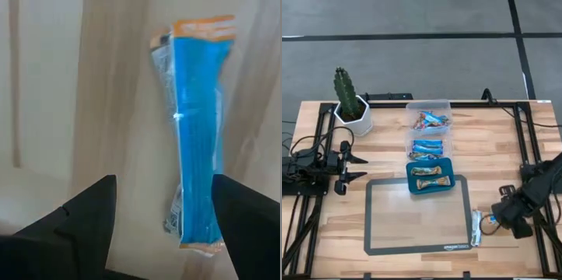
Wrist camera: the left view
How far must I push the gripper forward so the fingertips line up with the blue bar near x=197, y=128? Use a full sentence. The forward distance from the fingertips along the gripper's pointing direction to the blue bar near x=197, y=128 is 24 mm.
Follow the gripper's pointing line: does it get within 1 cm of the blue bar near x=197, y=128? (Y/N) N
